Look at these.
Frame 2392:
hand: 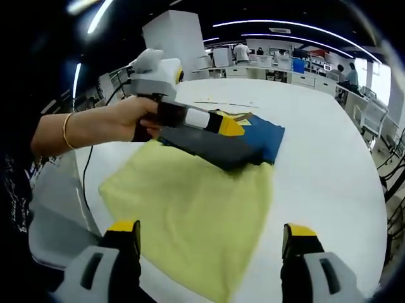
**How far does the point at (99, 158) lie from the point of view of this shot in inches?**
14.9

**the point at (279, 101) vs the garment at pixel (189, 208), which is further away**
point at (279, 101)

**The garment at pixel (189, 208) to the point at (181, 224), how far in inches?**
1.1

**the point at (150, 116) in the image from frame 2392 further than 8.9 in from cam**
No

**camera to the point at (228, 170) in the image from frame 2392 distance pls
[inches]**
9.3

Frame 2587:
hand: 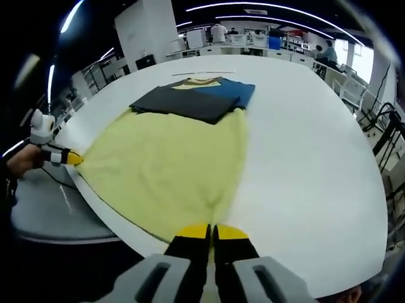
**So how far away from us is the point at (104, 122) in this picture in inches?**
13.2

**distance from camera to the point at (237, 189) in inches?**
5.8

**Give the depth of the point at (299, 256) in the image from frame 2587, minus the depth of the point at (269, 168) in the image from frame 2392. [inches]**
-5.1

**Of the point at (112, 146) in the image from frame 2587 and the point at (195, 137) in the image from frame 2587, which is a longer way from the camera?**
point at (112, 146) in the image from frame 2587

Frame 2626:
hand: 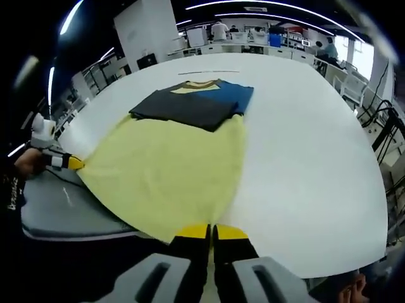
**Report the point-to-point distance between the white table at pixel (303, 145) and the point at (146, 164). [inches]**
10.1

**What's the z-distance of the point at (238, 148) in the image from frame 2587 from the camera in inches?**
7.1

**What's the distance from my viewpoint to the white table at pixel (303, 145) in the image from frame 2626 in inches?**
7.0

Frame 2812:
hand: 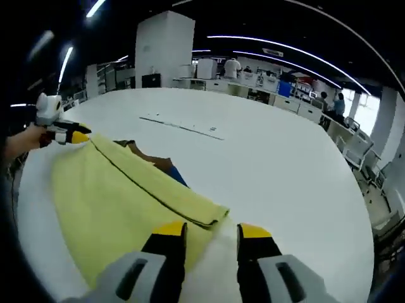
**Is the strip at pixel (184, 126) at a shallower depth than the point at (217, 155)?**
No

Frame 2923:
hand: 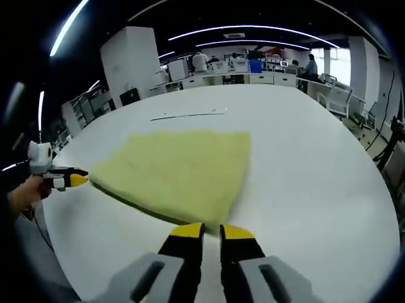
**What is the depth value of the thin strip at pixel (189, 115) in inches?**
16.5

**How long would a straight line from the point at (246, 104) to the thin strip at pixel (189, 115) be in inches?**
8.3

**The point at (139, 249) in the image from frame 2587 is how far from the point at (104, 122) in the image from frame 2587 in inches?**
16.5

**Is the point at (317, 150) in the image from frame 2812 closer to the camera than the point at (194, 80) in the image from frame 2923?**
Yes

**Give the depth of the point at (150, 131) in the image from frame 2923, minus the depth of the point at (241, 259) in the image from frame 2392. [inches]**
9.9

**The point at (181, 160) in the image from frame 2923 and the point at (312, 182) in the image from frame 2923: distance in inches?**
8.5

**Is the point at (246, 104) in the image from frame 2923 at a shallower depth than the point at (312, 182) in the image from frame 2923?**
No

